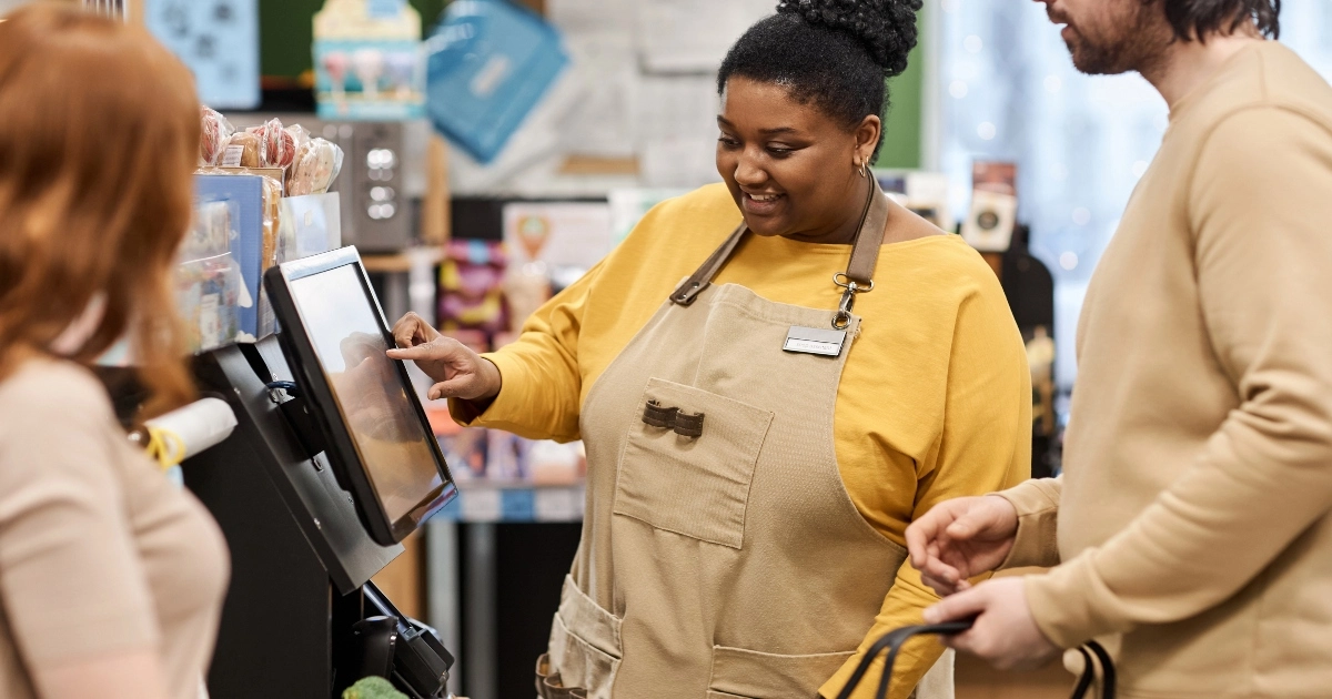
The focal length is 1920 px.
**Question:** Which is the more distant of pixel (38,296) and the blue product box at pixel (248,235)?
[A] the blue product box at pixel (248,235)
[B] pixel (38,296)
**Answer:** A

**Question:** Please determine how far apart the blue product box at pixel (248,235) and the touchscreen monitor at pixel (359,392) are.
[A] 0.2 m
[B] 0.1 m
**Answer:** A

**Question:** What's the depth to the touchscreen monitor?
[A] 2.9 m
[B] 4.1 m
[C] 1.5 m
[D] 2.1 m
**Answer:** D

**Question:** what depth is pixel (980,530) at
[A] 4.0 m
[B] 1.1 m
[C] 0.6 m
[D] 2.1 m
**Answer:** D

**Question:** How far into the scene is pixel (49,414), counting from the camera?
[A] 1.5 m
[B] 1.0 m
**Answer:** A

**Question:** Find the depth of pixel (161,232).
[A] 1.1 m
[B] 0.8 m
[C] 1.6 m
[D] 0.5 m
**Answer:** C

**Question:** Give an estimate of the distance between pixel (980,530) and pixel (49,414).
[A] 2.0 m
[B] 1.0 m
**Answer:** B

